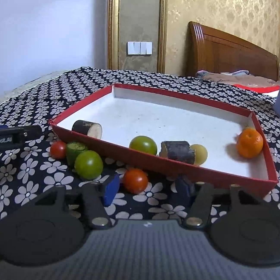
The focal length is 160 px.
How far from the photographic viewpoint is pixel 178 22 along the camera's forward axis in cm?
95.8

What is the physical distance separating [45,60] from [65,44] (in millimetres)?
169

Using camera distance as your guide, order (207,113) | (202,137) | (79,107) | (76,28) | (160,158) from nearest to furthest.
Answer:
(160,158)
(202,137)
(79,107)
(207,113)
(76,28)

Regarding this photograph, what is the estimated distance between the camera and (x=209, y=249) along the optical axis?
0.04m

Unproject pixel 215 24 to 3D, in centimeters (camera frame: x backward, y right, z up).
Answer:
(-104.7, 67.6, 104.8)

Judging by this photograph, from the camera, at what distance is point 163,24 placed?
891 millimetres

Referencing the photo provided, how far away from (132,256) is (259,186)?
16.4cm

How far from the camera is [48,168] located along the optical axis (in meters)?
0.17

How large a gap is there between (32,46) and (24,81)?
23.0 cm

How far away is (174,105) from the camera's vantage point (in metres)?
0.33

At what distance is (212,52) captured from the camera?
1081mm

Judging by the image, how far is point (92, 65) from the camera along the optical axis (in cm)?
98.5

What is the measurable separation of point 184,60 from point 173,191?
4.089 ft

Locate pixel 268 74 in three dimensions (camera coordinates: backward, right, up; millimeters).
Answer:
(-1467, 1673, 860)

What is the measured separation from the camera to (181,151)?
0.17 m

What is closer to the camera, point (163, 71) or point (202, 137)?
point (202, 137)

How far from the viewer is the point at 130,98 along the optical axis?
358 millimetres

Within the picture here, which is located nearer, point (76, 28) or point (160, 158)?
point (160, 158)

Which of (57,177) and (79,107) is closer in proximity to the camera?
(57,177)

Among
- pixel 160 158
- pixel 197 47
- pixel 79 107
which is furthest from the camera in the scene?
pixel 197 47

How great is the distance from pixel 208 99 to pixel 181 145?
0.17 metres

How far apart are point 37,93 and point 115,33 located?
2.144 ft

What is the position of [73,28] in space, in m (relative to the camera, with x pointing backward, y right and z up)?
(-0.786, -0.442, 0.716)
